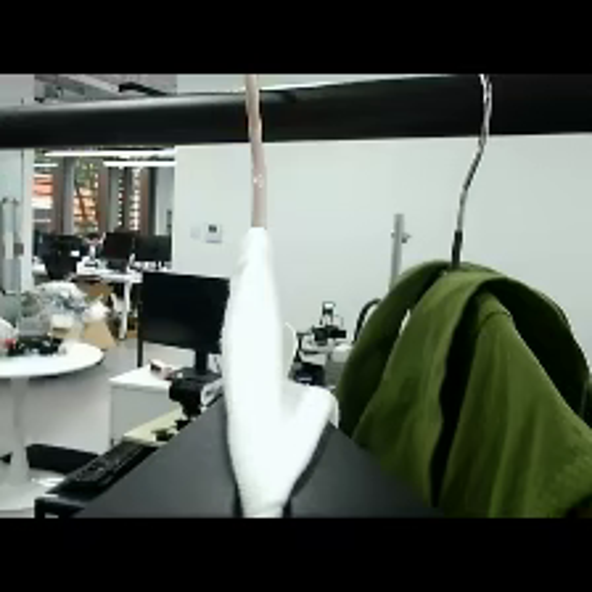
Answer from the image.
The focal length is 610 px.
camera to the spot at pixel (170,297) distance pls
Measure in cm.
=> 210.1 cm
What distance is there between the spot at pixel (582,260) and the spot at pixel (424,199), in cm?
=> 62.5 cm
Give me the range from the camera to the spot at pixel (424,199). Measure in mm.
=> 2431 mm
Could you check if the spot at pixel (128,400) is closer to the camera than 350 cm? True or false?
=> true
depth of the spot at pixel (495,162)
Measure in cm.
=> 236.5 cm
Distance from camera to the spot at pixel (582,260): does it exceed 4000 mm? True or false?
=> false
